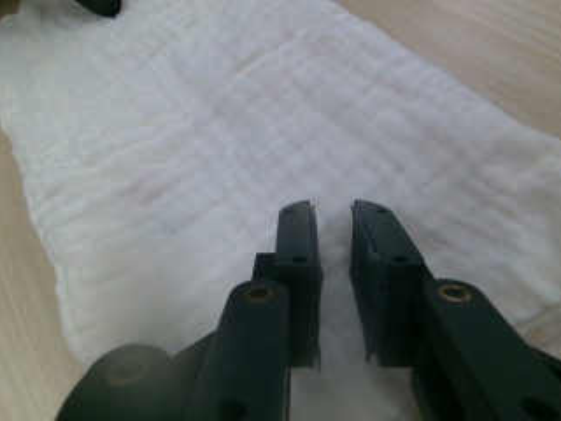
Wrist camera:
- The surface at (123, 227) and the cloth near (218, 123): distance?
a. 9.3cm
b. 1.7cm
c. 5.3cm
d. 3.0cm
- c
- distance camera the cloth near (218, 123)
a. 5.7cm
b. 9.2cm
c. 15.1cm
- c
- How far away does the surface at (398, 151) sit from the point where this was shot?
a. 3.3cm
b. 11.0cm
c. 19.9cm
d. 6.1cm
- b
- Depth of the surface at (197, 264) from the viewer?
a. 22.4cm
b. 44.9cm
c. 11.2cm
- c
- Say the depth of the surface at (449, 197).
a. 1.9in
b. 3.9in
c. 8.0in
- b
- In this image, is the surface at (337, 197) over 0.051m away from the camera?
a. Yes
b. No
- a
